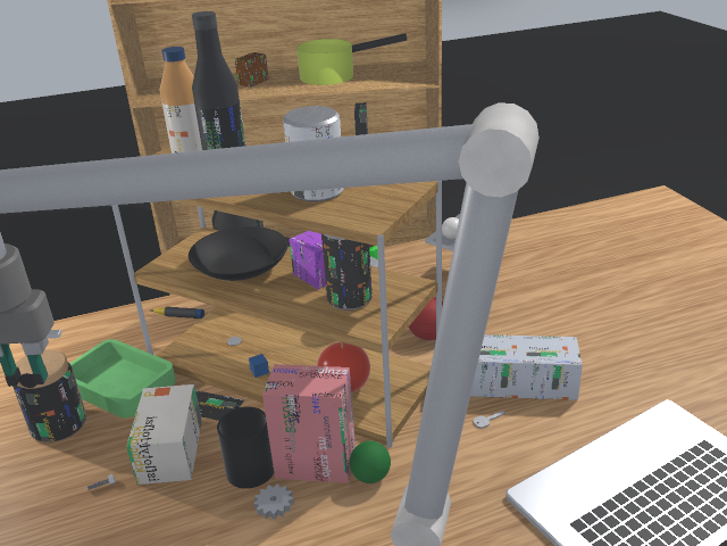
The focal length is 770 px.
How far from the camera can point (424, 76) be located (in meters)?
2.334

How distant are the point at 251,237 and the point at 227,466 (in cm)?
38.6

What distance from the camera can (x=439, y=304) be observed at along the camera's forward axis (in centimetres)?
116.8

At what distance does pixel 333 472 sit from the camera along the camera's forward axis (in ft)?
3.439

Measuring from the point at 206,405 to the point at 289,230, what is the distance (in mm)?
1579

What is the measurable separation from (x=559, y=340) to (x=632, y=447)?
20.2cm

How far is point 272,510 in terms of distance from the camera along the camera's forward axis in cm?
100.9

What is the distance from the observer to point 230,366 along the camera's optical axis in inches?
50.04

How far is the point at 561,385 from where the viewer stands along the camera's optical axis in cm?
116.4

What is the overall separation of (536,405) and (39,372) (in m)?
0.704

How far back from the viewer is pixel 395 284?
3.774ft

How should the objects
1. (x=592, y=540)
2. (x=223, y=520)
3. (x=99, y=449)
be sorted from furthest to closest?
(x=99, y=449) → (x=223, y=520) → (x=592, y=540)

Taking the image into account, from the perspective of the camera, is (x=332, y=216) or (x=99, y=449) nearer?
(x=332, y=216)

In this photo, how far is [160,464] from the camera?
105.9cm

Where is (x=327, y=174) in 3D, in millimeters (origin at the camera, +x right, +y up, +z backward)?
(-29, 80, -621)

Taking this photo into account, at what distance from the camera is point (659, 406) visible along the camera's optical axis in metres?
1.135

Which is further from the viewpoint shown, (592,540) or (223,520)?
(223,520)

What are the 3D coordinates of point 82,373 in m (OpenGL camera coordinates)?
(-0.469, -0.168, -1.294)

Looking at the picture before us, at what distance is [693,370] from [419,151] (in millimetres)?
837

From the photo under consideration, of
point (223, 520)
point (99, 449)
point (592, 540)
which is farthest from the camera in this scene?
point (99, 449)

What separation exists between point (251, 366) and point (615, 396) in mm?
577

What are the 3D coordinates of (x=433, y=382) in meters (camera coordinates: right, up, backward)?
(0.065, -0.102, -0.709)
